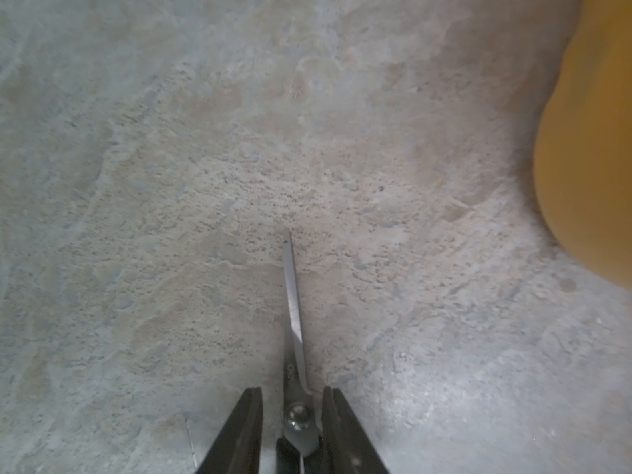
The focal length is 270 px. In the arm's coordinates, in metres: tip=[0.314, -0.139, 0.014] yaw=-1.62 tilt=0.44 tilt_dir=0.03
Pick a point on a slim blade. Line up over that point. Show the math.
Slim blade: pixel (292, 309)
Spot straight below the gripper: (297, 391)
Gap right in the image ~ -0.002 m
Gap up in the image ~ 0.026 m
Image right, in the arm's axes = (cos(yaw), sin(yaw)) = (cos(-1.62), sin(-1.62)) = (-0.049, -0.999)
Image up, in the arm's axes = (-sin(yaw), cos(yaw)) = (0.999, -0.049)
Move = gap right * image right + gap up * image up = -0.002 * (-0.049, -0.999) + 0.026 * (0.999, -0.049) = (0.026, 0.001) m
Goal = tip + move = (0.314, -0.139) + (0.026, 0.001) = (0.340, -0.138) m
Distance to move = sqrt(0.026**2 + 0.001**2) = 0.026 m
Lined up to begin with (within 0.02 m)? 0.026 >= 0.02, so no
